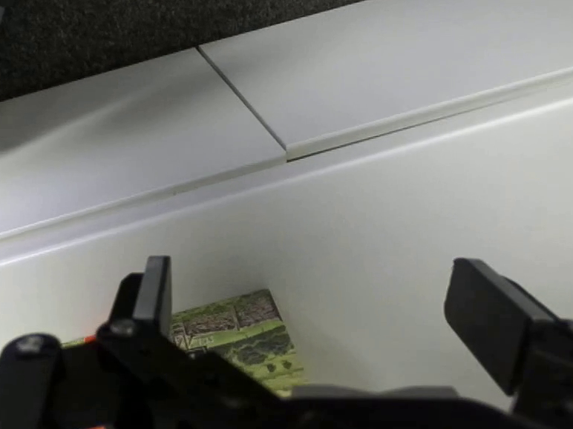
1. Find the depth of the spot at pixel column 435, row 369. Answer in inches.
21 inches
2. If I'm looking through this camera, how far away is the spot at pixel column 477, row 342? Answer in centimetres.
16 centimetres
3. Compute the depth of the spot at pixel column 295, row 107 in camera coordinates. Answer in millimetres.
579 millimetres
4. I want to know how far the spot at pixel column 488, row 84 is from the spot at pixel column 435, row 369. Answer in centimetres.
27 centimetres
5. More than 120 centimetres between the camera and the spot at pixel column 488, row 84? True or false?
False
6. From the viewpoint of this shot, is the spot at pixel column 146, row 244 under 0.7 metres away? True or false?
True
